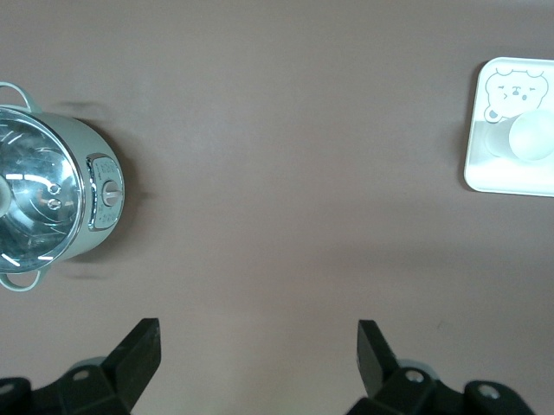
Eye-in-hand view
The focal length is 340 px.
Operator: Give a pixel on the tray, and its distance along the optical axis in millimetres.
Robot: x=511, y=177, 570 millimeters
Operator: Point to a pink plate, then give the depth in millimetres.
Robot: I don't see the pink plate anywhere in the frame.
